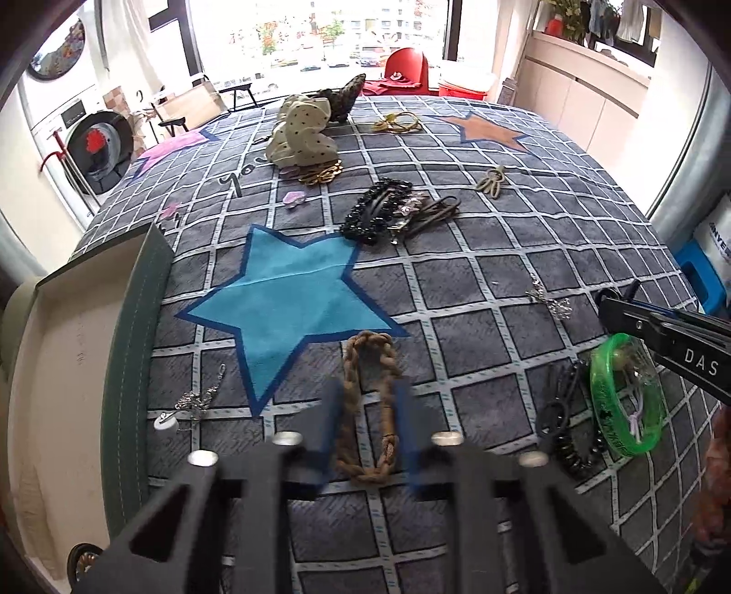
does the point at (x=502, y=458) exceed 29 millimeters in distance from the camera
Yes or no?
yes
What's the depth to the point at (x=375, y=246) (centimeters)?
17.8 centimeters
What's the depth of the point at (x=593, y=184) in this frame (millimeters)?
249 millimeters
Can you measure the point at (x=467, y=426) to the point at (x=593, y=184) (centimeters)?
35.2 centimeters
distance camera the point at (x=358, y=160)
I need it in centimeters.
23.7 centimeters
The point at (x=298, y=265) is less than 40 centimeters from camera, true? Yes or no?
yes
